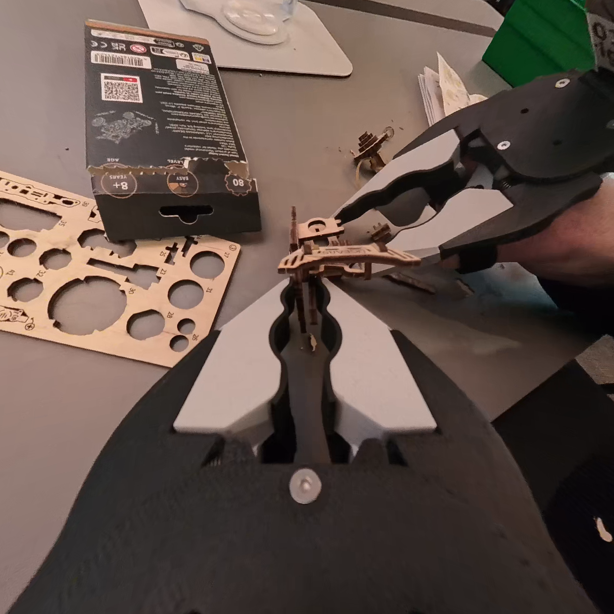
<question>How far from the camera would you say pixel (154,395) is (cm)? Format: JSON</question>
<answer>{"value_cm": 7}</answer>
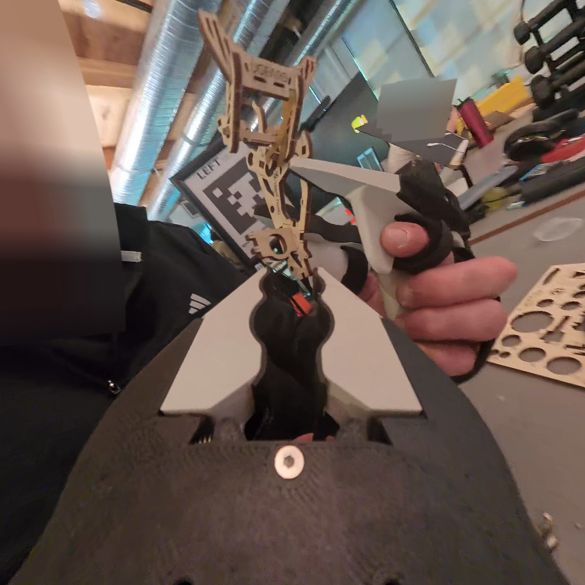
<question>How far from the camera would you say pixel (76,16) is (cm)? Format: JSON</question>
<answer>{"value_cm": 201}</answer>
